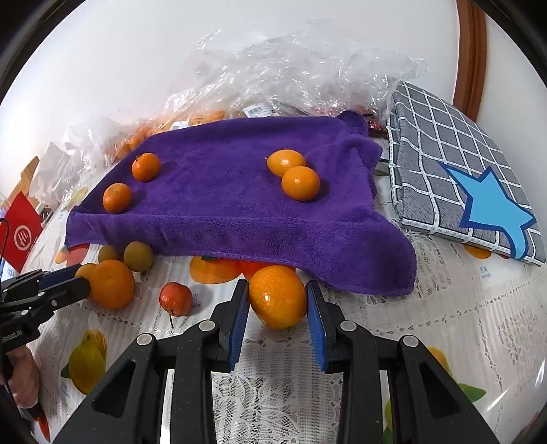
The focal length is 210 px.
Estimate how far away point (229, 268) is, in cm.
15.2
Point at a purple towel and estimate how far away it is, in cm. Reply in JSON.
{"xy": [215, 199], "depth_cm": 20.2}
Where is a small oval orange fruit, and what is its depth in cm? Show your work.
Position in the image: (283, 159)
Endpoints: (268, 169), (300, 154)
Size in the image = √((300 - 268)² + (169 - 154)²) = 35 px
Actual size ≈ 3.5 cm
Depth = focal length · actual size / size in the image = 210 · 3.5 / 35 = 21.0 cm
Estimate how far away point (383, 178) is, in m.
0.212
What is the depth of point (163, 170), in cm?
26.2
